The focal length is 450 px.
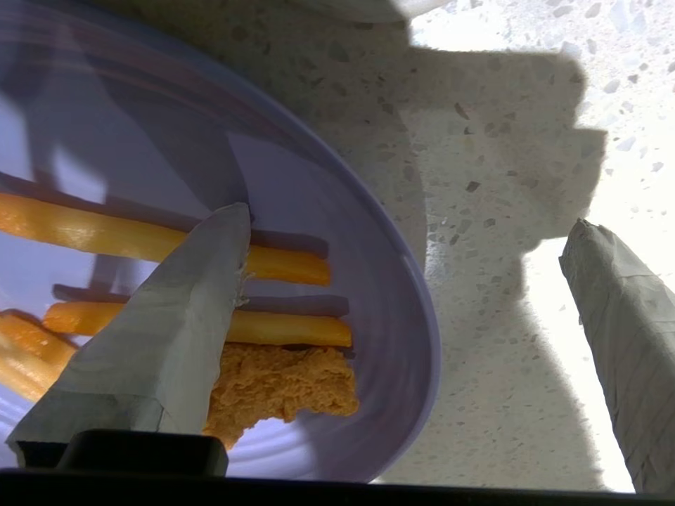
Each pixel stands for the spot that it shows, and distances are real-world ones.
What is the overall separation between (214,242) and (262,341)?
0.139 ft

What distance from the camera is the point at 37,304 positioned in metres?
0.143

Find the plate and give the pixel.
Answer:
(399, 393)

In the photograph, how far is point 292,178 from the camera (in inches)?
4.80

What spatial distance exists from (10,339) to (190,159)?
8.7 centimetres

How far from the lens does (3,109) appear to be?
0.370ft

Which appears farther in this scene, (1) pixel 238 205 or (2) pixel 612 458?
(2) pixel 612 458

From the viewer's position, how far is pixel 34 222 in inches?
4.84

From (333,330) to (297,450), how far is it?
0.229 ft

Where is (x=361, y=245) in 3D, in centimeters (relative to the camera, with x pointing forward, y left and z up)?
(12.7, -0.7, 0.2)

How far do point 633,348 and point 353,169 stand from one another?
0.253ft

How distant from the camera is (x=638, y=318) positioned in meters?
0.088

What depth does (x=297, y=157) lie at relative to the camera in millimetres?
118

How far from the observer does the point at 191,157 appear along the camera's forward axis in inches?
4.59

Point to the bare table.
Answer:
[510, 175]

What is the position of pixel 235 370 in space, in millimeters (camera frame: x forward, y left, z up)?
(140, 31, -36)

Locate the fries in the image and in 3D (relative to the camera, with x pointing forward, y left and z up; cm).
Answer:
(124, 238), at (12.5, 5.7, 0.4)

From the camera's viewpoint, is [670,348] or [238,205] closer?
[670,348]

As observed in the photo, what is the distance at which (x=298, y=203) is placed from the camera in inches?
4.90

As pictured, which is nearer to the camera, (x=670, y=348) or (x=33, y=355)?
(x=670, y=348)
